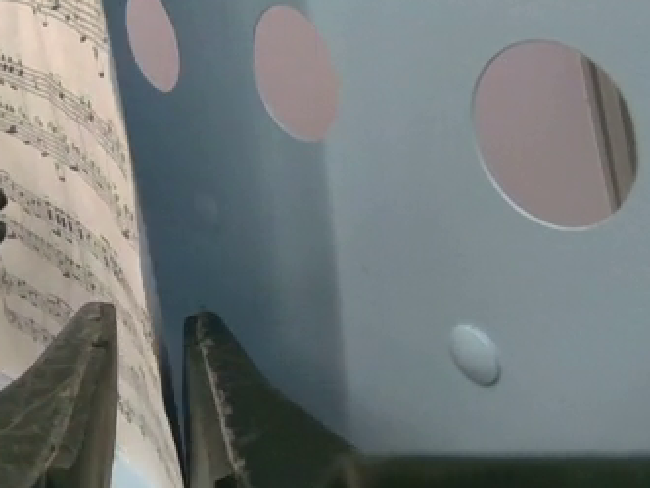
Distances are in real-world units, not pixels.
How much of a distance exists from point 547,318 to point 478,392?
0.060ft

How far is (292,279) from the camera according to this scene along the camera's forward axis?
0.455ft

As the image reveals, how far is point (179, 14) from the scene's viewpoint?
13.9 cm

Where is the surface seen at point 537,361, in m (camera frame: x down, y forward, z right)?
(0.014, 0.104, 0.024)

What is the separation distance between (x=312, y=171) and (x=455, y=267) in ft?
0.091

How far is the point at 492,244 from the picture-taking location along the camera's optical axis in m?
0.102

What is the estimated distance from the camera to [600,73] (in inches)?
3.42

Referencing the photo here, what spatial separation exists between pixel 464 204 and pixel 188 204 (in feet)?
0.229

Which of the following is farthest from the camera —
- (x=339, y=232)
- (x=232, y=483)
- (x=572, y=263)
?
(x=339, y=232)

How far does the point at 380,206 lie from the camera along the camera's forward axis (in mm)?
116

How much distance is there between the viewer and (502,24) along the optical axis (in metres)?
0.090

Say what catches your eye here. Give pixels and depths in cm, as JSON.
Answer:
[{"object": "white score sheet", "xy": [10, 38], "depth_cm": 19.2}]

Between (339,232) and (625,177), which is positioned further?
(339,232)

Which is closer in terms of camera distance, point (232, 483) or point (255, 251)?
point (232, 483)

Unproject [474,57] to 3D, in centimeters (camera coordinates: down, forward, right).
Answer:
(-2.0, 9.5, 1.5)

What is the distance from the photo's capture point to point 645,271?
0.088 m

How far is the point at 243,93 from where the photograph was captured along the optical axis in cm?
13.2

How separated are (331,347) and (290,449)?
5.2cm
